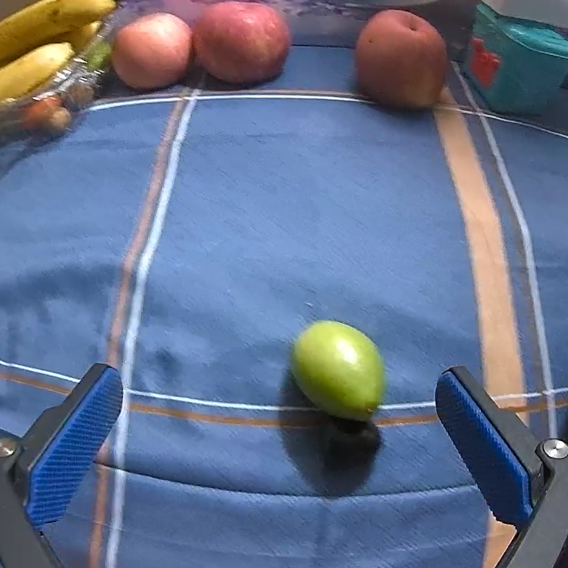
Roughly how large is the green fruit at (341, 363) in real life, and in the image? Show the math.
Physical size ~ 3.6 cm
Edge pixels: (320, 407), (358, 330)
Size in the image = sqrt((358 - 320)**2 + (407 - 330)**2) = 86 px
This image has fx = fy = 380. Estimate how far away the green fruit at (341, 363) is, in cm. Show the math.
Depth = focal length * physical size / size in the image = 380 * 3.6 / 86 = 15.9 cm
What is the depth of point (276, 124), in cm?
26.1
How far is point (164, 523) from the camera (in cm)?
14.5
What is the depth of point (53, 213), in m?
0.23
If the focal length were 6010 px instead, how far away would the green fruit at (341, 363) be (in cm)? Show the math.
Depth = focal length * physical size / size in the image = 6010 * 3.6 / 86 = 251.6 cm
